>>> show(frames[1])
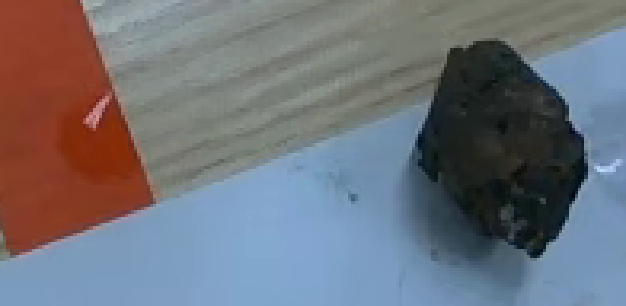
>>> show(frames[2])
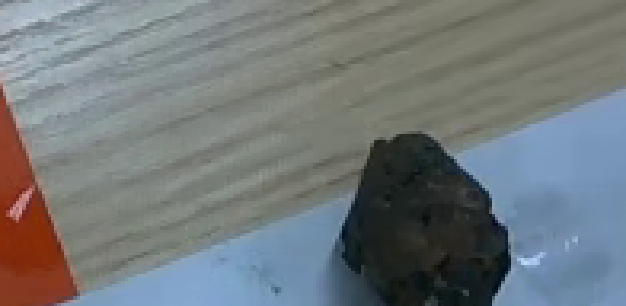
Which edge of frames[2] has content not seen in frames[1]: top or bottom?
top
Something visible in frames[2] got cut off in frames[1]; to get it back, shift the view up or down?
up
